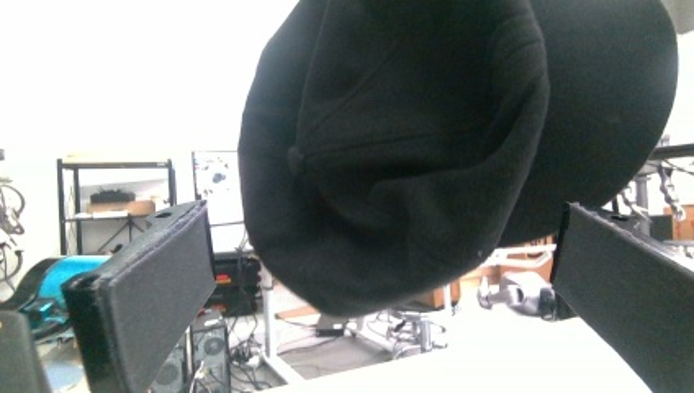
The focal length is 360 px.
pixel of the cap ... (393, 154)
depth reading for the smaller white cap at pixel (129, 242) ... not in the image
